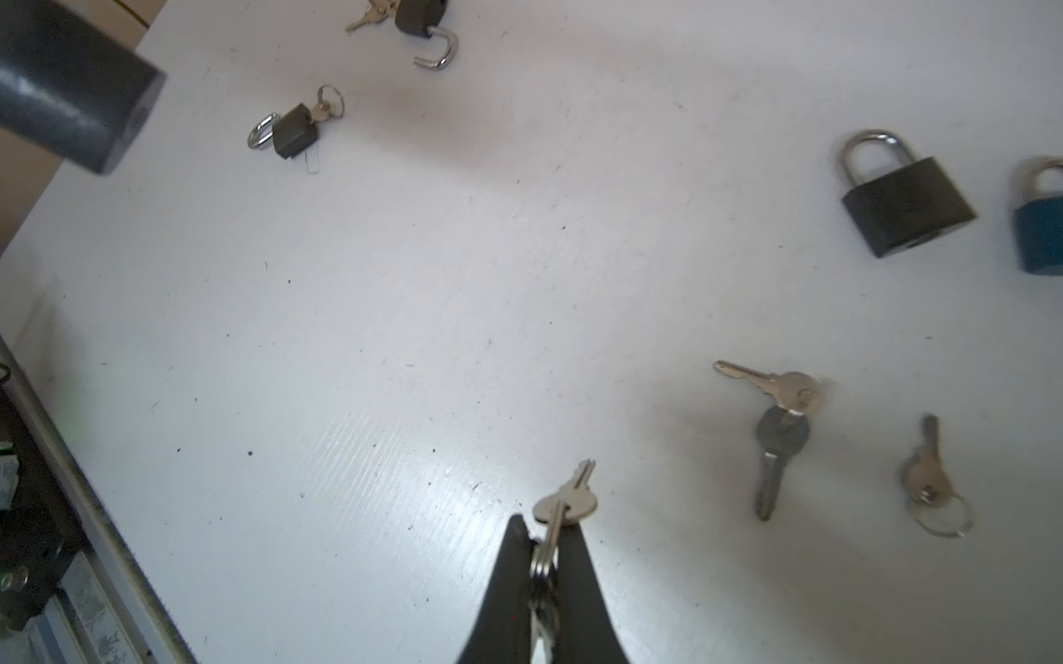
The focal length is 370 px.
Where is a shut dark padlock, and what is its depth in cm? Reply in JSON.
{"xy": [906, 206], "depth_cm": 14.6}
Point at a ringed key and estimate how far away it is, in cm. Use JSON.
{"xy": [929, 483], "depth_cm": 13.3}
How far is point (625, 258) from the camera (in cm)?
18.6
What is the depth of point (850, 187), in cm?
16.4
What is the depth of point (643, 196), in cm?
19.1
